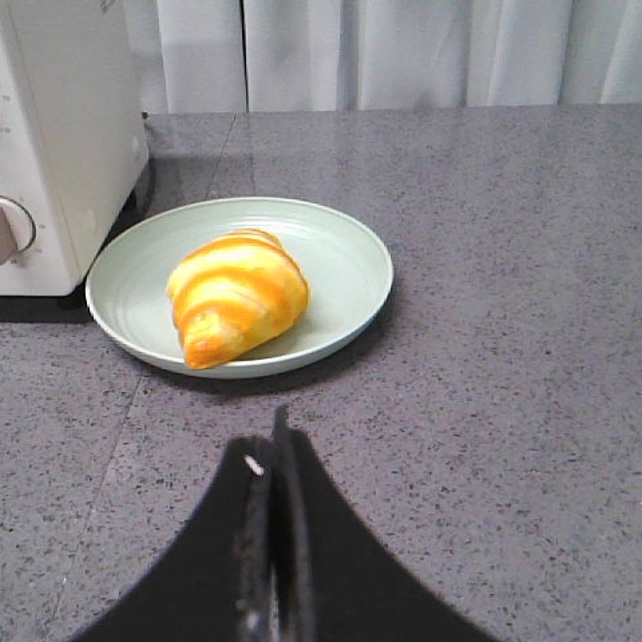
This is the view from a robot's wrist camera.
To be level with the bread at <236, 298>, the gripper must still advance 23.0 cm.
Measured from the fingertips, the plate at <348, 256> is 34.9 cm away.
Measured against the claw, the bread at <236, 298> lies left.
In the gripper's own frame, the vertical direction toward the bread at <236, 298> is down.
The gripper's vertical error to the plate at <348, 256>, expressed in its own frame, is 5.6 cm down.
